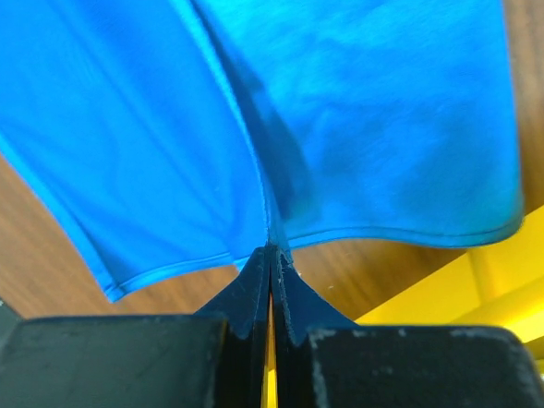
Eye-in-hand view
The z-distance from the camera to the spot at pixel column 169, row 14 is 15.2 cm.
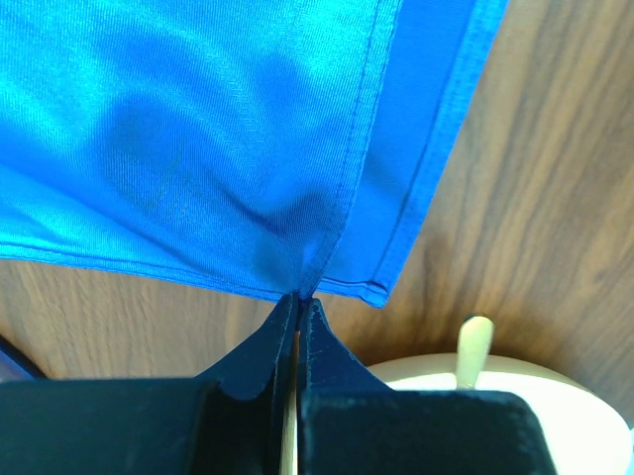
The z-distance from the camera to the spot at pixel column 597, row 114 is 12.5 cm.
